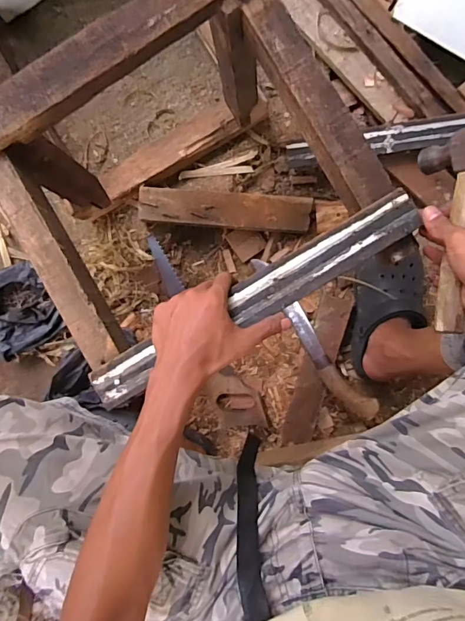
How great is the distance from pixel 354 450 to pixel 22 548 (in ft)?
1.191

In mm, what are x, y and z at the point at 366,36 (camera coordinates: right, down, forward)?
(234, -477, 756)

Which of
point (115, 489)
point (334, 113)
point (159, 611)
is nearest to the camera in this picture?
point (115, 489)

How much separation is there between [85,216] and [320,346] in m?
0.503

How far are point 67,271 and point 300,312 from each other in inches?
17.69

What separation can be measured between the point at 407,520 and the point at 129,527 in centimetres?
27.9

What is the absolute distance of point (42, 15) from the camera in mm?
880

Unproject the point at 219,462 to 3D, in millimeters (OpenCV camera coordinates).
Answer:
(-17, 202, 574)

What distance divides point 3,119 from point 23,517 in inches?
17.22

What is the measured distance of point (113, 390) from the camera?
19.45 inches

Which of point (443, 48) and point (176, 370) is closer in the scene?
point (176, 370)

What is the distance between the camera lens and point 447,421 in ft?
1.500

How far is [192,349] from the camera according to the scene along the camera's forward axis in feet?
1.454

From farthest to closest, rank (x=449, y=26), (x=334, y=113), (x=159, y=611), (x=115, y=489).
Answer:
1. (x=449, y=26)
2. (x=334, y=113)
3. (x=159, y=611)
4. (x=115, y=489)

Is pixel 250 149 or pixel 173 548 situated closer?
pixel 173 548

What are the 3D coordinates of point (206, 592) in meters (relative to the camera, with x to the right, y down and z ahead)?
(-0.027, 0.294, 0.452)

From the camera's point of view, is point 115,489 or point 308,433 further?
point 308,433

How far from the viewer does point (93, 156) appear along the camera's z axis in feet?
2.855

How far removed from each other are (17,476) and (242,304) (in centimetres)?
29.0

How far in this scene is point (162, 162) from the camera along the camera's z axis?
0.818 m

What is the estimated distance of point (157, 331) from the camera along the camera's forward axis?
1.541ft

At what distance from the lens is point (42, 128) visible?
525 mm

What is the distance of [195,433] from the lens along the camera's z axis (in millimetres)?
854
